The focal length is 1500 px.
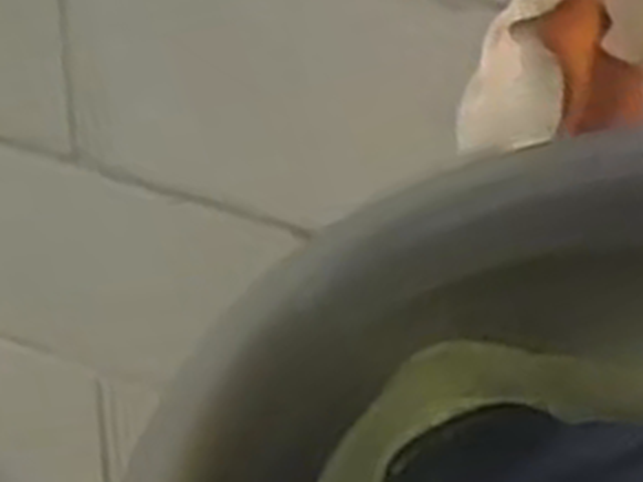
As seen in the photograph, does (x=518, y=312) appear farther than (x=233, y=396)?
Yes

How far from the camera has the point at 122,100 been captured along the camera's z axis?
37.15 inches

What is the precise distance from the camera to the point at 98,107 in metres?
0.96

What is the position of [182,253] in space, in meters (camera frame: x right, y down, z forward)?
(-0.095, 0.008, 1.016)

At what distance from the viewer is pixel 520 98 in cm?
68.7

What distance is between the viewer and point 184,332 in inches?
41.61

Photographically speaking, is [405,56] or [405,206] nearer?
[405,206]

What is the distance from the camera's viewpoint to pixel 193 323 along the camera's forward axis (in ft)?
3.45

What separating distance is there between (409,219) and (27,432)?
28.67 inches

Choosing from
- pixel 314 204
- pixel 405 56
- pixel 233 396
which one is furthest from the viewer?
pixel 314 204

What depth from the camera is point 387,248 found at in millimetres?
555

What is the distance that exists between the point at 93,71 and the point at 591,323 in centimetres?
46.2

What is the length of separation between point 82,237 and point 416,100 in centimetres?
29.4

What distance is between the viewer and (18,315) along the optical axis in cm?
114.4

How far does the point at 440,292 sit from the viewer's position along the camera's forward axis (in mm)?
568

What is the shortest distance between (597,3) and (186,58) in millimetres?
338

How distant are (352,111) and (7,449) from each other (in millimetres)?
511

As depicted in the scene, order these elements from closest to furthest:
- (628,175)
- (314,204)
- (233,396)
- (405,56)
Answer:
(233,396), (628,175), (405,56), (314,204)

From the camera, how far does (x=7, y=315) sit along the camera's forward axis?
1149 mm

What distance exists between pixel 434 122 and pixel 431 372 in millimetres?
362

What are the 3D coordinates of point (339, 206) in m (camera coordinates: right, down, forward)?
(0.011, -0.022, 0.948)

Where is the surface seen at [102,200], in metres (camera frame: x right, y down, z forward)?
(-0.149, -0.028, 1.016)
